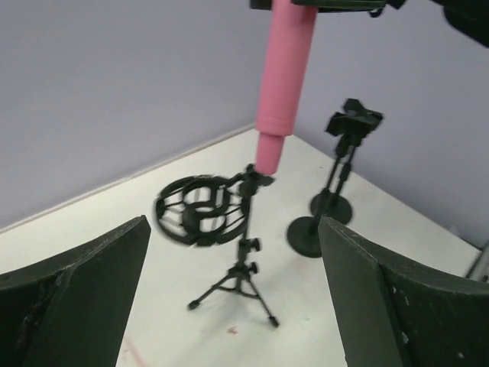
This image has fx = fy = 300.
<question>How much more forward travel do the fingers need to be level with the pink microphone at pixel 293,21? Answer in inches. Answer in a sentence.</question>
<answer>Counting only the direction the gripper points, the pink microphone at pixel 293,21 is ahead of the jaw tips by 5.0in.</answer>
<question>How far would my fingertips travel in a straight line to get to the tripod stand at pixel 241,271? Answer in inches. Answer in a sentence.</question>
<answer>Distance from the claw tips to the tripod stand at pixel 241,271 is estimated at 14.5in.</answer>
<question>left/right distance from the fingertips to the pink microphone at pixel 293,21
Answer in inches. Answer in a sentence.</question>
<answer>The side offset from the fingertips to the pink microphone at pixel 293,21 works out to 1.4in right.</answer>
